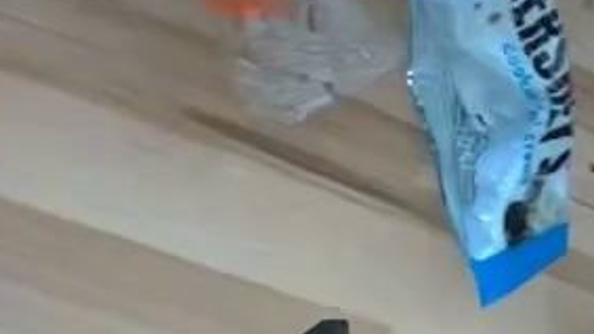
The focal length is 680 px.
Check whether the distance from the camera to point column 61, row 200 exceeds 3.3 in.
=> Yes.
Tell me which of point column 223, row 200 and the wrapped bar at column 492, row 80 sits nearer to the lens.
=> wrapped bar at column 492, row 80
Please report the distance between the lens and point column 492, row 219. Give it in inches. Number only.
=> 5.9
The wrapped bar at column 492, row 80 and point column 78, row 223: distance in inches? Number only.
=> 4.3
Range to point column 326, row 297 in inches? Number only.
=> 7.3
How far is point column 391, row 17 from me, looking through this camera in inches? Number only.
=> 5.8
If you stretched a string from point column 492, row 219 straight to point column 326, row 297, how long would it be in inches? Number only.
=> 2.2
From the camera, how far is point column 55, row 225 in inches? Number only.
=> 7.3
